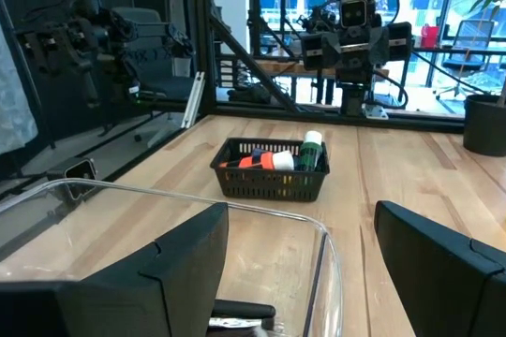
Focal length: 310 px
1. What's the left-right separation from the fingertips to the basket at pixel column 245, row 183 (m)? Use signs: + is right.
-0.057
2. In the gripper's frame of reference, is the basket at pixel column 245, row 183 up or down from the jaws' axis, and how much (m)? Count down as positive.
0.106
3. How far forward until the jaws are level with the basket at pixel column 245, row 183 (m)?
0.279
